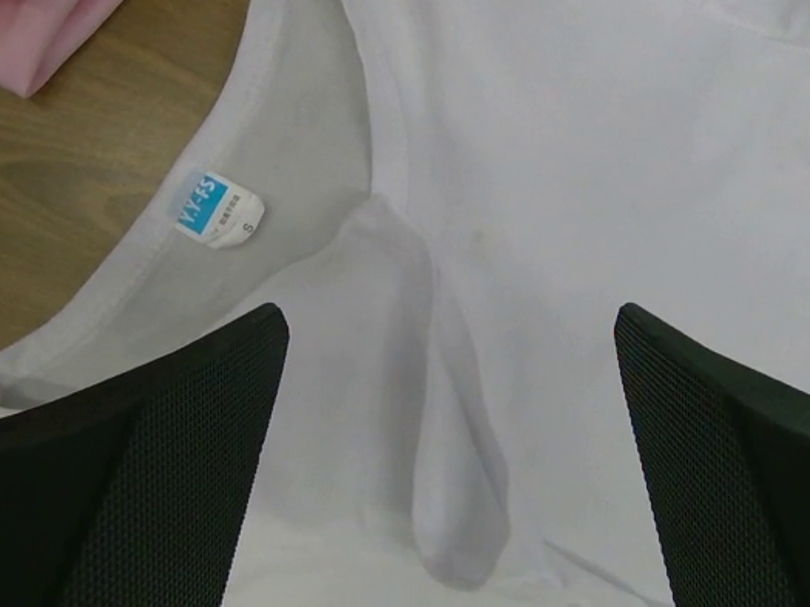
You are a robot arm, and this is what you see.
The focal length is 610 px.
Would moving the cloth near (34, 16) left or right bring it to the horizontal centre of the image? -> right
Does a leftward translation of the gripper move it toward the white t-shirt near (539, 98)? (Y/N) -> N
So if the arm pushes the gripper 200 mm forward, do the fingertips end up past the white t-shirt near (539, 98) or not? (Y/N) -> Y
